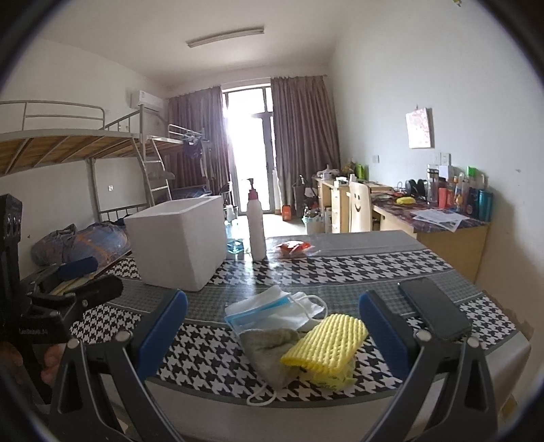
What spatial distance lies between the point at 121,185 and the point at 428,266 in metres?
3.444

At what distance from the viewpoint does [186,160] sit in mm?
3763

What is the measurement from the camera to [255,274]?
0.454 metres

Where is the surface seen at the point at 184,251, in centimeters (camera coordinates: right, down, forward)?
(-16.5, 3.8, 36.8)

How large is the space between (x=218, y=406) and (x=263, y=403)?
0.159 feet

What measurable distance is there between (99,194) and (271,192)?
306.2cm

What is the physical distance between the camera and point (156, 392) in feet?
0.524

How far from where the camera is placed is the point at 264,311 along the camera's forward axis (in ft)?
0.838

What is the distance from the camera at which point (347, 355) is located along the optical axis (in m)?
0.157

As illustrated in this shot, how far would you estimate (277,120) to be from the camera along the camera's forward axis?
11.449ft

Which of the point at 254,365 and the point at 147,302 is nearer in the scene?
the point at 254,365

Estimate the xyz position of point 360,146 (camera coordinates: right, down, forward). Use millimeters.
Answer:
(1195, -1153, 2483)

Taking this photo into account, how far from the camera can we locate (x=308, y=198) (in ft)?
10.744

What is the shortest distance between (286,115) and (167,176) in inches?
100.86

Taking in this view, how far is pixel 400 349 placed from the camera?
0.060m

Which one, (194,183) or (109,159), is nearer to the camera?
(109,159)

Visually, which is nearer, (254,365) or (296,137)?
(254,365)

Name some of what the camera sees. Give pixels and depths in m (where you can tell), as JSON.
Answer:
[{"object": "grey cloth", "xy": [269, 347], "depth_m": 0.203}, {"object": "black phone", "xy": [434, 313], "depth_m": 0.235}, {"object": "white foam box", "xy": [179, 239], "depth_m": 0.362}, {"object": "yellow foam net", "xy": [326, 340]}]
